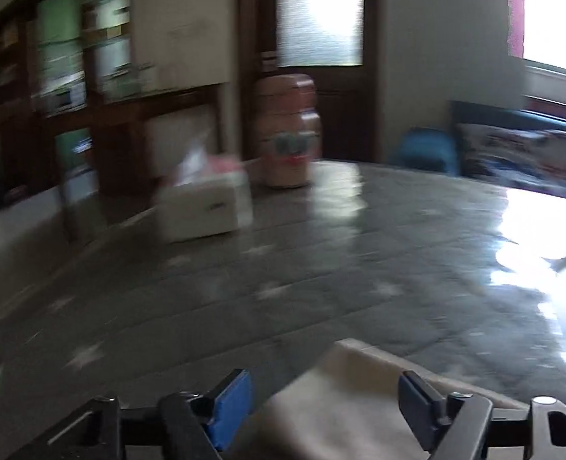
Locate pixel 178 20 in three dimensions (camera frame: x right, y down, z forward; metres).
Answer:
(-0.689, -1.356, 2.128)

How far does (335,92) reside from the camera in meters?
2.153

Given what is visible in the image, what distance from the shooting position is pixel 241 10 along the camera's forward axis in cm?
199.5

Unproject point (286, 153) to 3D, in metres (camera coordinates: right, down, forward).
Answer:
(0.004, -0.101, 0.497)

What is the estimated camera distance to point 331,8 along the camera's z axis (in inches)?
82.50

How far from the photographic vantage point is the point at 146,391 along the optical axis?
19.6cm

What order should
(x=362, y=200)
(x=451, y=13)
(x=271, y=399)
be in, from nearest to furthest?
(x=271, y=399) → (x=362, y=200) → (x=451, y=13)

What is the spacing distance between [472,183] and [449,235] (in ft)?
0.712

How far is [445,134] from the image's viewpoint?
64.68 inches

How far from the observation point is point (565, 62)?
1927mm

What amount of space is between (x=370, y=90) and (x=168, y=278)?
193.6 cm

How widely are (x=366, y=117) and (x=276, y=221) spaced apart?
1.842m

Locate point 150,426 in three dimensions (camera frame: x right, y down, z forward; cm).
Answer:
(-3.6, 5.0, 8.6)

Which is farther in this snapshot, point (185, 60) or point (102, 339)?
point (185, 60)

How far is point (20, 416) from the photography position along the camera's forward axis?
0.174 m

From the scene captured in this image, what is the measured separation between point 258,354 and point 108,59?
3181mm

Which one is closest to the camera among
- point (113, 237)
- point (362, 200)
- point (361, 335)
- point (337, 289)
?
point (361, 335)

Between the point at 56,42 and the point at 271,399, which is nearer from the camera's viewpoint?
the point at 271,399

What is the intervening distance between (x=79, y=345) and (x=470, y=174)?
1.618m

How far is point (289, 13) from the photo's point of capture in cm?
218.0

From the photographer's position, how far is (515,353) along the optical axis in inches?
7.97

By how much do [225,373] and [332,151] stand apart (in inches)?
84.78

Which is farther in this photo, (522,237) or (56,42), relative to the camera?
(56,42)
